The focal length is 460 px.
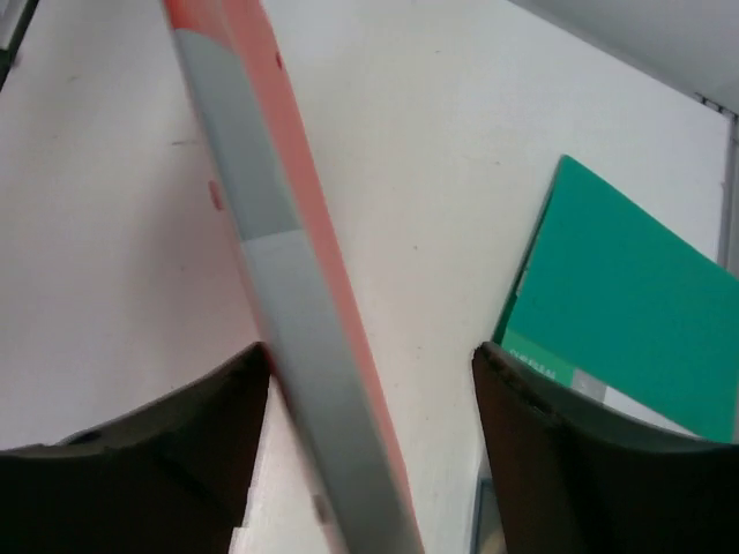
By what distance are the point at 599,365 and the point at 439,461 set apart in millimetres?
183

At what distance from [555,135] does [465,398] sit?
277 millimetres

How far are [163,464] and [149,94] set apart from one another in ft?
1.109

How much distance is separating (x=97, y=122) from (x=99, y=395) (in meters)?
0.192

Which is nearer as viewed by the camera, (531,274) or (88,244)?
(88,244)

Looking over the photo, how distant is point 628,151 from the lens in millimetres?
486

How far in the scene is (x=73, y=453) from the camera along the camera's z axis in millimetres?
60

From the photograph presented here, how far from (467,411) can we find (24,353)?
13.10 inches

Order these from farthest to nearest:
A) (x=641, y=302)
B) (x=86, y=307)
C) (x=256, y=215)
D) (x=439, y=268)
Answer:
(x=641, y=302) > (x=439, y=268) > (x=86, y=307) > (x=256, y=215)

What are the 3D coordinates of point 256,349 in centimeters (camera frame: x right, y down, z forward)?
(-3.5, 2.1, 13.6)

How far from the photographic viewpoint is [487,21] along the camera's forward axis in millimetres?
442

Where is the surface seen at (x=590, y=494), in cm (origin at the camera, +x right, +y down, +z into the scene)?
(3.3, 3.3, 6.8)

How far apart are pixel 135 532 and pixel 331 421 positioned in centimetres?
4.0

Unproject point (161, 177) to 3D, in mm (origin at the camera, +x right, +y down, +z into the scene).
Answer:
(-157, -76, 332)

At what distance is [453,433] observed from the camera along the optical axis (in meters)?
0.389

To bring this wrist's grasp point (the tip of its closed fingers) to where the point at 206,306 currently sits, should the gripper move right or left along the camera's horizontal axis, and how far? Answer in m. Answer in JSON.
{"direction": "left", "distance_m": 0.122}

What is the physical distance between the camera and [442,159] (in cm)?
41.1

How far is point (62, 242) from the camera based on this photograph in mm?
308

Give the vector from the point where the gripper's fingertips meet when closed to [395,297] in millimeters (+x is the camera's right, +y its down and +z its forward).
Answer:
(19, -9, 235)

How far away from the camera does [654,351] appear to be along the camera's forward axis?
0.460 metres

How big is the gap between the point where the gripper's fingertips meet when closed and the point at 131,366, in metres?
0.239

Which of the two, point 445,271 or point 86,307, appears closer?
point 86,307

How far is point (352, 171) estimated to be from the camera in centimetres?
38.1

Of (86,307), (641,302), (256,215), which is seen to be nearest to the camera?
(256,215)

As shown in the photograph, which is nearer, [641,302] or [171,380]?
[171,380]

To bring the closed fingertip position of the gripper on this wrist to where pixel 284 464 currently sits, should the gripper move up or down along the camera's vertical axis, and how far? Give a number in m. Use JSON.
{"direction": "down", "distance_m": 0.116}

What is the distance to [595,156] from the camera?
47.0cm
